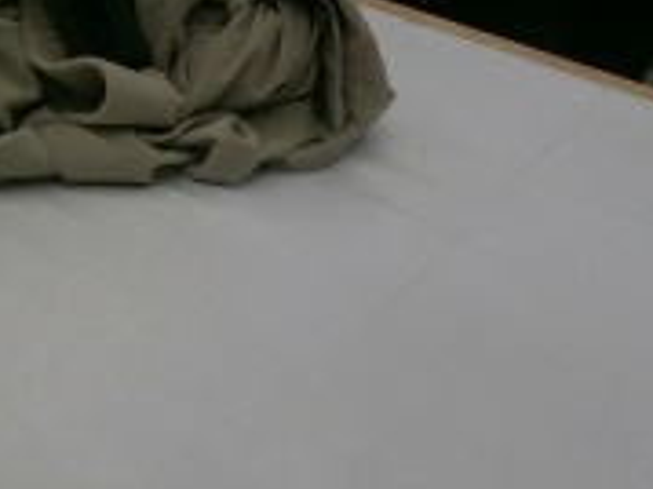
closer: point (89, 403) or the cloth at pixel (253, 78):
Point (89, 403).
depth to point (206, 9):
10.7 in.
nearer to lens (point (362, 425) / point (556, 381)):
Point (362, 425).
